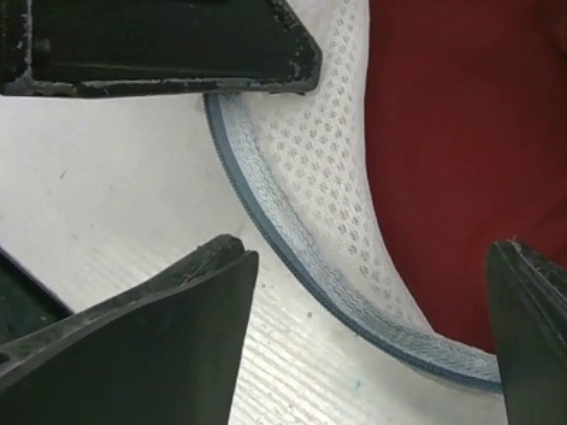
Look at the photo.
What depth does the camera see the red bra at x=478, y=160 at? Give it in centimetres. 19.4 centimetres.
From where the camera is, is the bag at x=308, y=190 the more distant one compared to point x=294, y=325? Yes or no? No
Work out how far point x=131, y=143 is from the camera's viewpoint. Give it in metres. Point x=131, y=143 sits about 0.297 metres away.
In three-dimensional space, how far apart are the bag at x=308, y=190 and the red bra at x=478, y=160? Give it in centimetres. Roughly 6.2 centimetres in a straight line.
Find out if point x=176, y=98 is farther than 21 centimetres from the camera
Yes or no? Yes
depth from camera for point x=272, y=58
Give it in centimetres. Around 16.2 centimetres.
